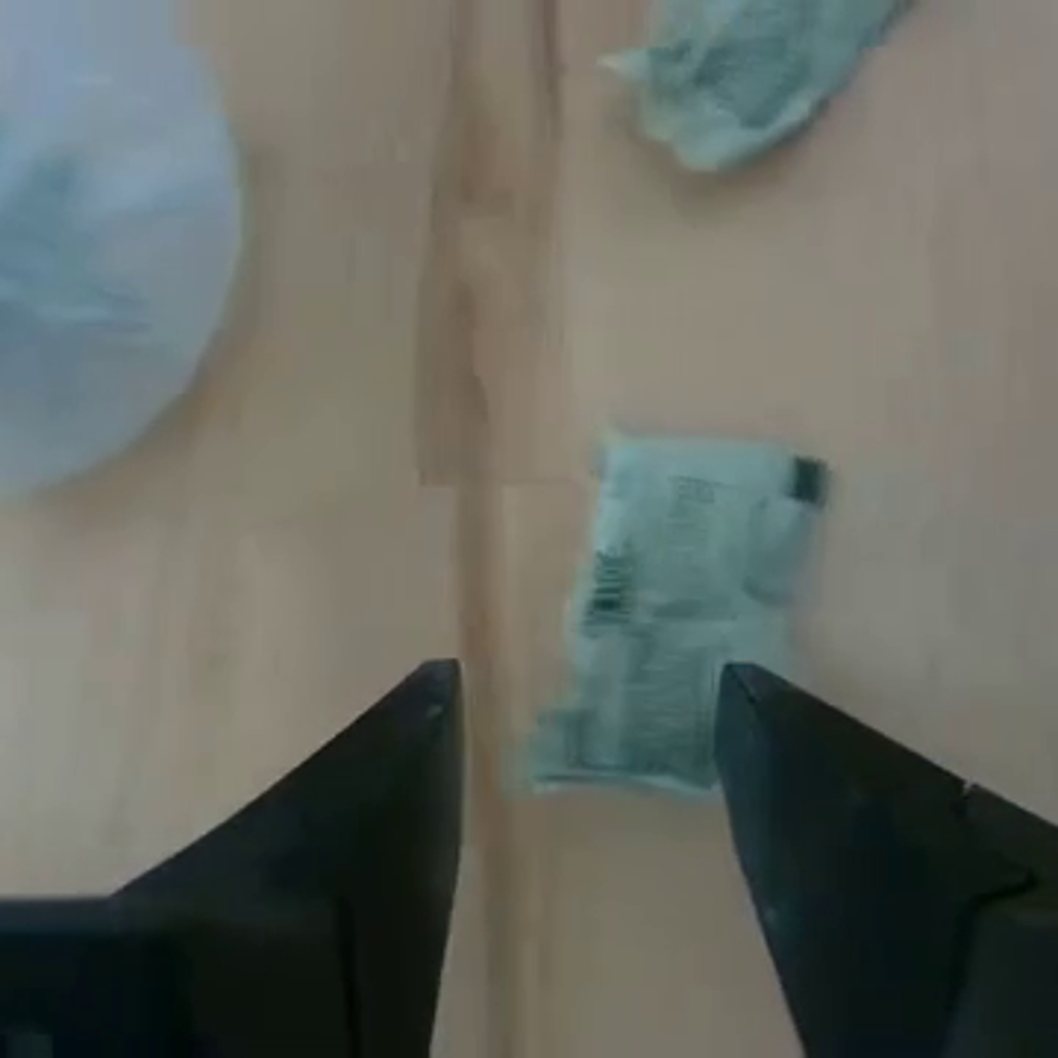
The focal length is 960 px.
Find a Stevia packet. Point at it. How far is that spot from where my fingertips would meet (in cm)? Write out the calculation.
Where the fingertips would meet: at (596, 704), depth ≈ 11.0 cm
Stevia packet: at (671, 612), depth ≈ 12.2 cm
Ahead = object depth - fingertip depth = 12.2 - 11.0 = 1.2 cm
Right of the fingertips ≈ 1.1 cm
Down from the fingertips ≈ -0.9 cm
Distance = √(ahead² + right² + down²) = √(1.2² + 1.1² + (-0.9)²) = 1.9 cm
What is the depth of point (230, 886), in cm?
5.9
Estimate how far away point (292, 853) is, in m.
0.063
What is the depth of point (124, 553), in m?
0.145
